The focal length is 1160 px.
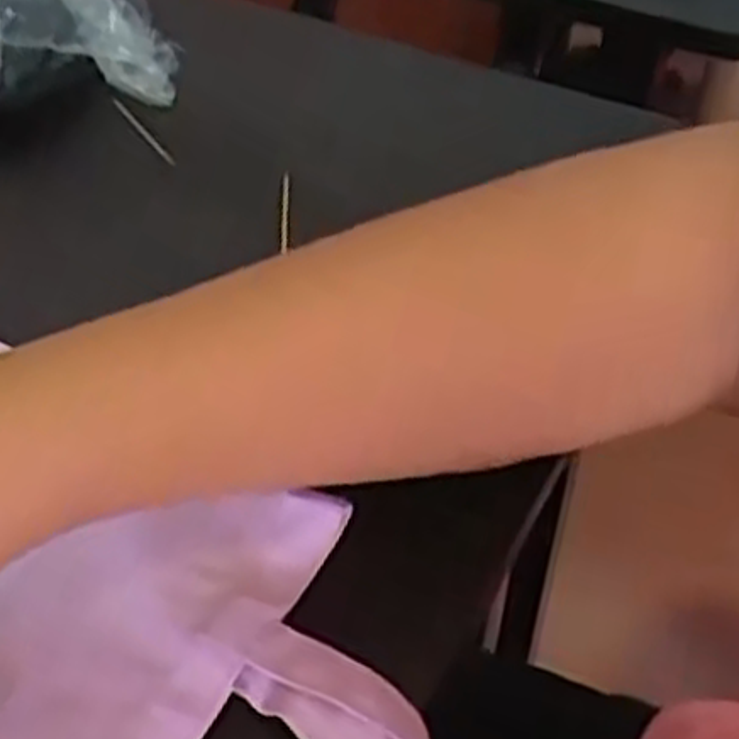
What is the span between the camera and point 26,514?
10.96 inches

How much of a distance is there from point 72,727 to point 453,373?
13.5cm

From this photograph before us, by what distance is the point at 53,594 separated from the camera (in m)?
0.333

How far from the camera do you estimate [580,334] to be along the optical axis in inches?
12.45

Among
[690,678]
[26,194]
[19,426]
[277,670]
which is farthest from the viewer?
[690,678]

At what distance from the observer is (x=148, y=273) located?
20.69 inches

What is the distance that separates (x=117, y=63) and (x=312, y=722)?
0.304 meters

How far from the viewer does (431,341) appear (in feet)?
0.994

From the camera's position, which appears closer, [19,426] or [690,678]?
[19,426]

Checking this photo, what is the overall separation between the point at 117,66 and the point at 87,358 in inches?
9.52

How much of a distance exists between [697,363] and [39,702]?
0.199m

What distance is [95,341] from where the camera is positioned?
0.955ft

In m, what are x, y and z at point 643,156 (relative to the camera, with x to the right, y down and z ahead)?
(0.078, -0.061, 0.333)

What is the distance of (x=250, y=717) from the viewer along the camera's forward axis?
31.4 centimetres

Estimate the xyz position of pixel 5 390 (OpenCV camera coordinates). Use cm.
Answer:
(-8.9, 0.5, 28.1)

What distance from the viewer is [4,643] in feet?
1.059

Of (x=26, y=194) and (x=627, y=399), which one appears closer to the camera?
(x=627, y=399)

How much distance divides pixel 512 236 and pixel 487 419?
0.051 metres

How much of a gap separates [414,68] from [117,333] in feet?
0.985

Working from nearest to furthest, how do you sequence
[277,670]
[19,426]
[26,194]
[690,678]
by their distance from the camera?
1. [19,426]
2. [277,670]
3. [26,194]
4. [690,678]

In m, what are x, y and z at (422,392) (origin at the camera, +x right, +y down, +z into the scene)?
(0.014, 0.006, 0.315)

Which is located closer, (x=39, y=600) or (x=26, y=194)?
(x=39, y=600)

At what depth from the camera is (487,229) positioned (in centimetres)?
31.6
